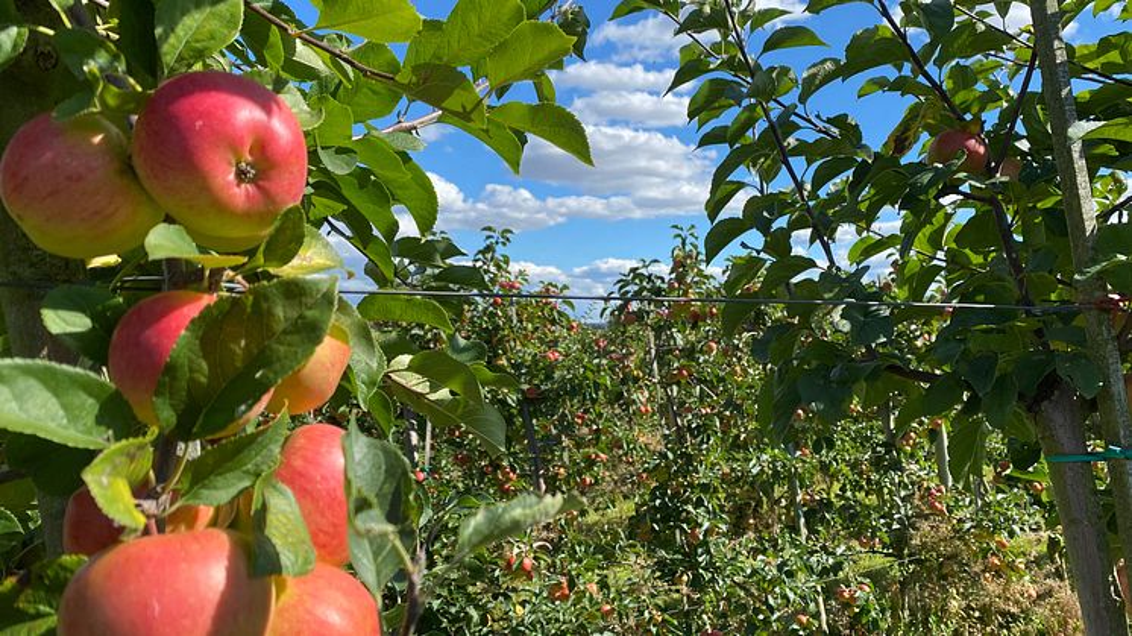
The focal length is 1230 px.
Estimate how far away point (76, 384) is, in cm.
49.3
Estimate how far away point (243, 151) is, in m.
0.52
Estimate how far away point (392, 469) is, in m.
0.49
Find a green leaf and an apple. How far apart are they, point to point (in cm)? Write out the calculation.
Green leaf: at (242, 352), depth ≈ 50.1 cm
Apple: at (220, 157), depth ≈ 51.6 cm
Difference in the image plane ≈ 8.3 cm
Depth difference = 51.6 - 50.1 = 1.5 cm
Straight-line distance = √(difference in the image plane² + depth difference²) = √(8.3² + 1.5²) = 8.4 cm
